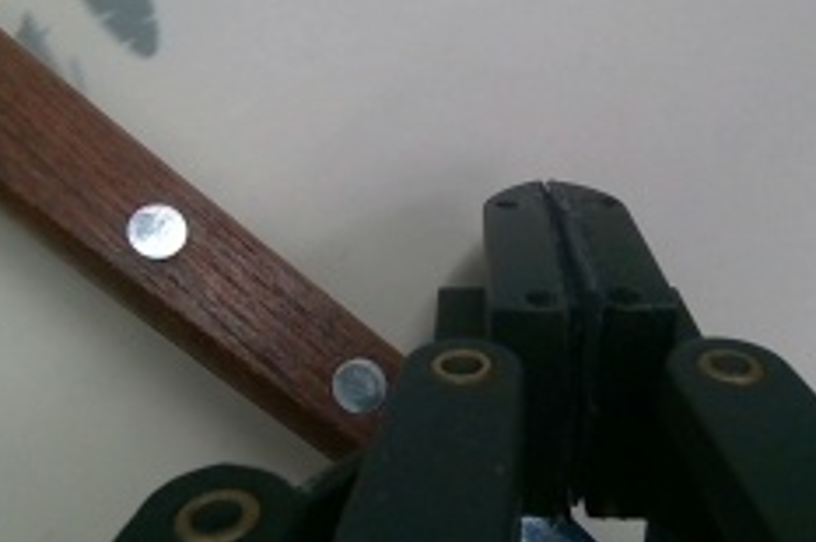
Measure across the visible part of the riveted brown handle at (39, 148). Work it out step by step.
Physical size ≈ 1.4 cm
Opposite edges: (1, 197), (81, 96)
Apparent size = √((81 - 1)² + (197 - 96)²) = 129 px
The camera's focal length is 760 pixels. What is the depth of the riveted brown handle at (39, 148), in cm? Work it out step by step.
Distance = focal length × physical size / apparent size = 760 × 1.4 / 129 = 8.2 cm
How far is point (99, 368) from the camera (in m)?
0.089
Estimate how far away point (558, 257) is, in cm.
8.5
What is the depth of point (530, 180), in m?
0.118
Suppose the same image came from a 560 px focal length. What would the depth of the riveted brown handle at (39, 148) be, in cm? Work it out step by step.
Distance = focal length × physical size / apparent size = 560 × 1.4 / 129 = 6.1 cm
